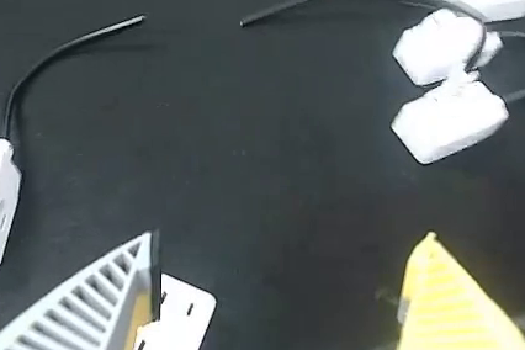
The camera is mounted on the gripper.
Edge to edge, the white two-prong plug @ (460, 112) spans 0.05 m.
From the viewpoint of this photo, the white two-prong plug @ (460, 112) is 0.28 m away.
